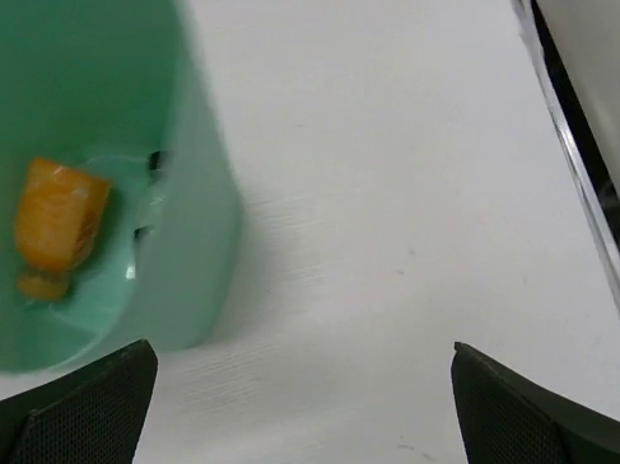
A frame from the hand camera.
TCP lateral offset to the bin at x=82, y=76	left: 0.169 meters
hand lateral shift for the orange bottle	left: 0.205 meters
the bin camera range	0.355 meters
